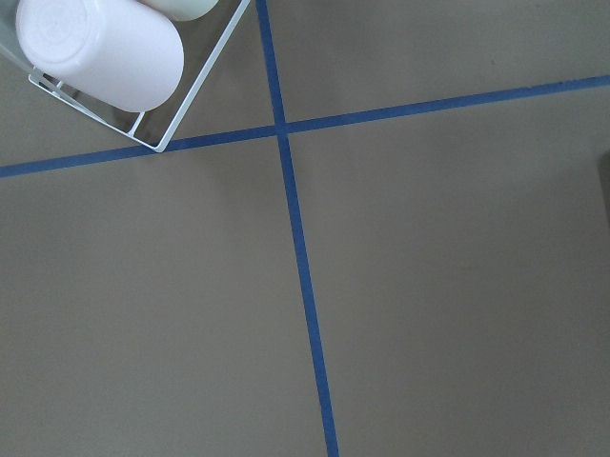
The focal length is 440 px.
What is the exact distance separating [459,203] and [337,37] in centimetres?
19.1

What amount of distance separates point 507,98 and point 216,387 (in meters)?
0.374

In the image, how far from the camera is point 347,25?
1.356 ft

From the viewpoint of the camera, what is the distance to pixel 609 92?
1.360ft

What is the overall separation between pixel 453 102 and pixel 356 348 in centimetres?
24.3

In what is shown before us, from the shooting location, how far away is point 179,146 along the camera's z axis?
1.322ft

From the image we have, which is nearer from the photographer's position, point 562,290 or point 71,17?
point 71,17

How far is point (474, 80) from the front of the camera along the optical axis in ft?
1.354

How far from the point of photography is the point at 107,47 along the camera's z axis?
0.250m

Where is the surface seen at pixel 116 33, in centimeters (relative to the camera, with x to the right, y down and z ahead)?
(-10.8, -11.3, 25.3)

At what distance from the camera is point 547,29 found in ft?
1.368

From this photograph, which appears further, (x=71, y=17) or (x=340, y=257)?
(x=340, y=257)

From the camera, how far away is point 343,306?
39.8 centimetres

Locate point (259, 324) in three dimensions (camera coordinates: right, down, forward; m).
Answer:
(-0.041, 0.083, 0.395)

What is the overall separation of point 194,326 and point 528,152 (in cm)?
34.3

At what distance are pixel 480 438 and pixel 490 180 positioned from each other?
0.762 ft

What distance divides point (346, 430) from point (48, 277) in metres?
0.298

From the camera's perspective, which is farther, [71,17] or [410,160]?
[410,160]

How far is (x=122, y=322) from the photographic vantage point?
1.289 feet

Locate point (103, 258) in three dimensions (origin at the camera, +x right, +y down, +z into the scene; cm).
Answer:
(-18.0, 2.4, 39.6)

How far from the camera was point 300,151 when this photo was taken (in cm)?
40.5
